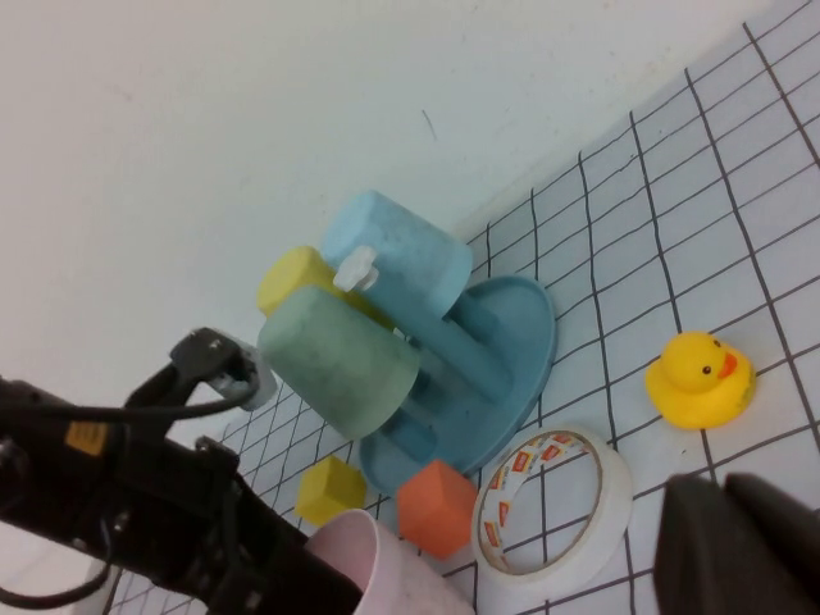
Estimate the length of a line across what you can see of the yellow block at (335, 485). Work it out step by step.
True span ≈ 5.1 cm
Endpoints: (296, 503), (361, 475)
Span in the image = √((361 - 296)² + (503 - 475)²) = 71 px
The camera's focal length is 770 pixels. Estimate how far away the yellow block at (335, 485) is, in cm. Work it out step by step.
Distance from the camera = focal length · true span / span in the image = 770 · 5.1 / 71 = 55.3 cm
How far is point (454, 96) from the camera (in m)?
0.624
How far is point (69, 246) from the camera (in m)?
0.732
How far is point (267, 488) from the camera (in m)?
0.705
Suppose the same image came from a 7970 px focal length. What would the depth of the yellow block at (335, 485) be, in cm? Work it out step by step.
Distance from the camera = focal length · true span / span in the image = 7970 · 5.1 / 71 = 572.5 cm
